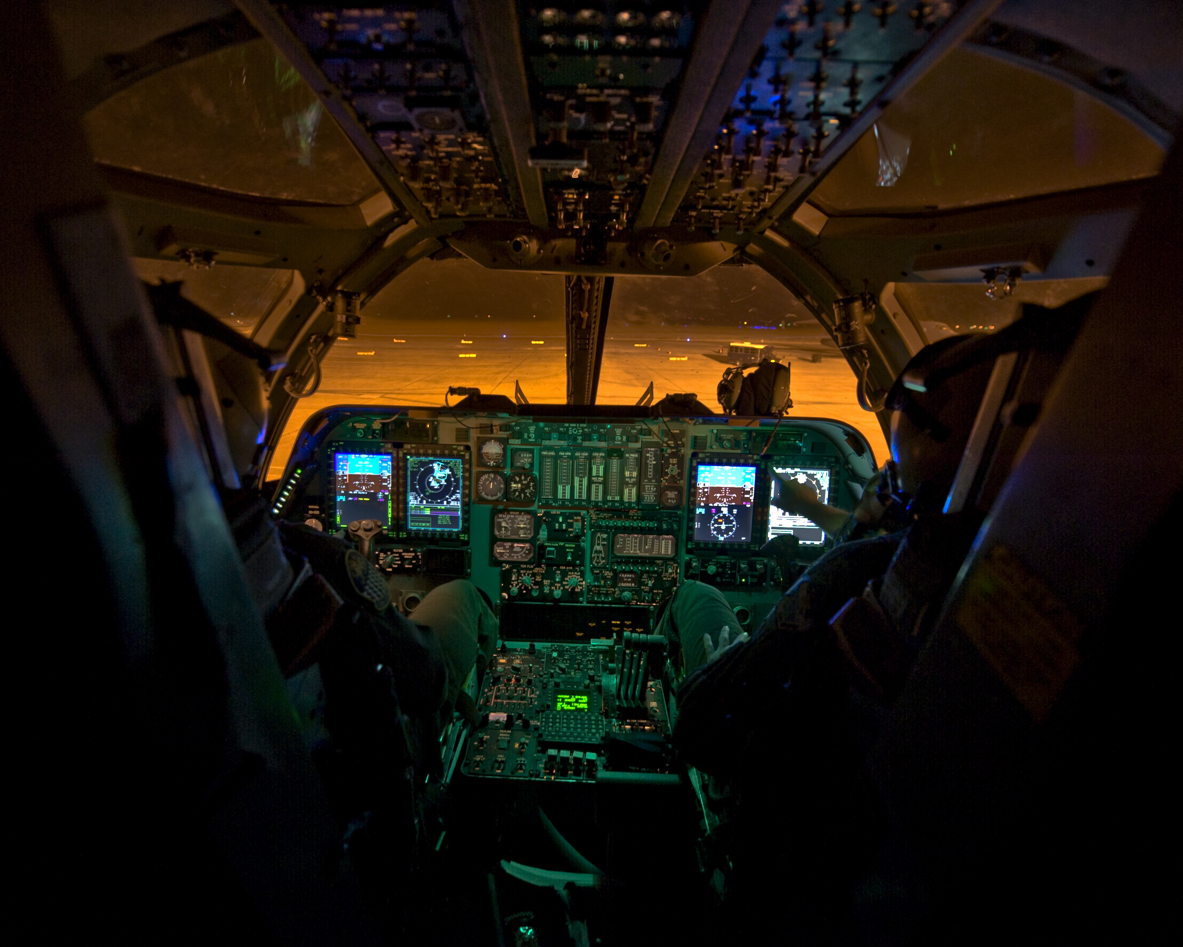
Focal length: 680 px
<question>Compared with the point at [888, 645], is the instrument panel at [570, 554] farther from the camera? Return a boolean.</question>
<answer>True</answer>
<question>Compared with the point at [1135, 156], is the point at [705, 556] farther from the camera? Return a boolean.</question>
<answer>True</answer>
<question>How far is the point at [801, 633] away from the instrument panel at [570, 554] (meters)? Roughly is fine.</question>
<answer>0.92</answer>
<question>I'd like the distance from the camera to the point at [801, 633]. I need it in meters. Roughly is fine.</question>
<answer>0.88</answer>
<question>How far apart, point to point, are the point at [888, 645] and the point at [705, 556] (meters)? Roughly is fine.</question>
<answer>0.97</answer>
